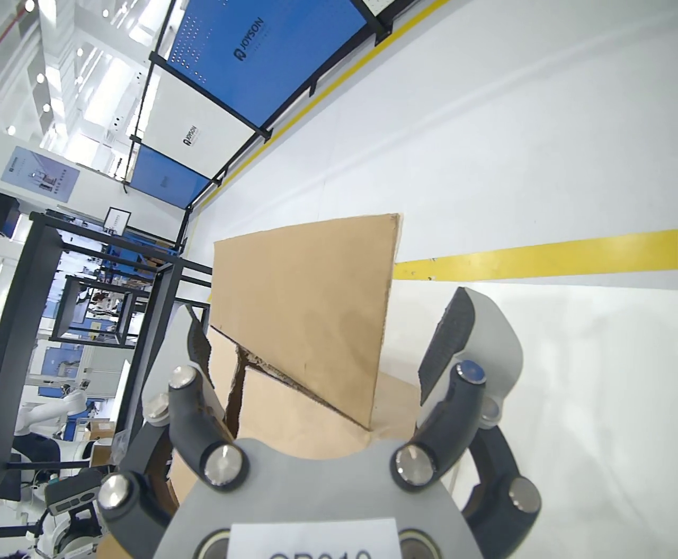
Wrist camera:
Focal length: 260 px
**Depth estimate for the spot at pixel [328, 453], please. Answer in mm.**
157

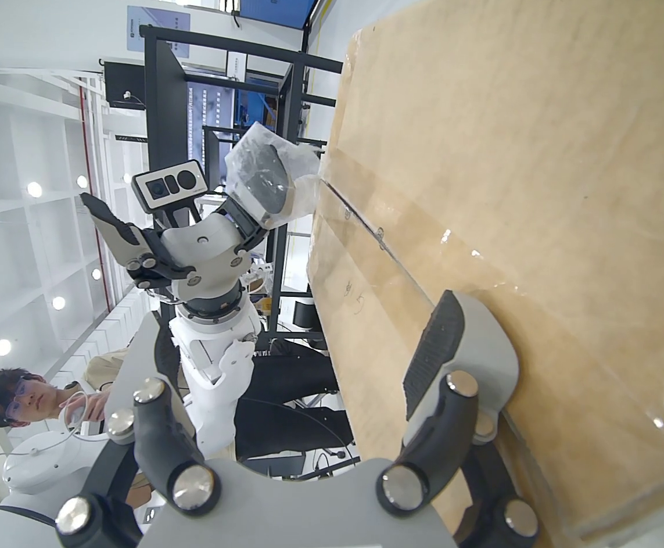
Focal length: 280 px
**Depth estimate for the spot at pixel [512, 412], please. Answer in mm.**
80

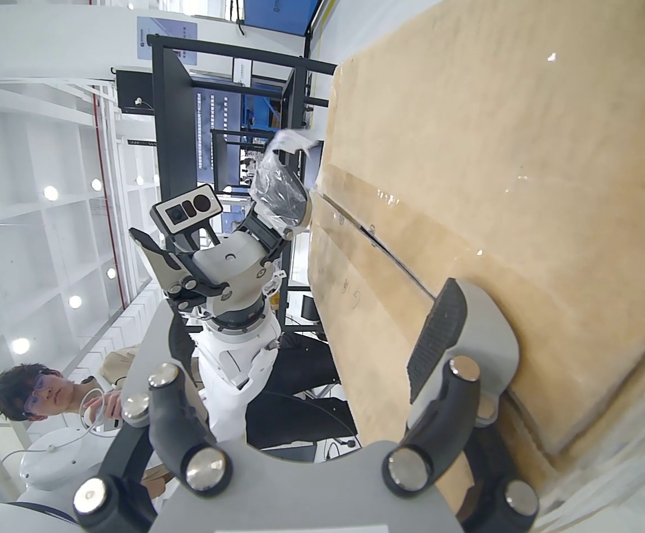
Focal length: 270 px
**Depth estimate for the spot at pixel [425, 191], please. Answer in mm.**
124

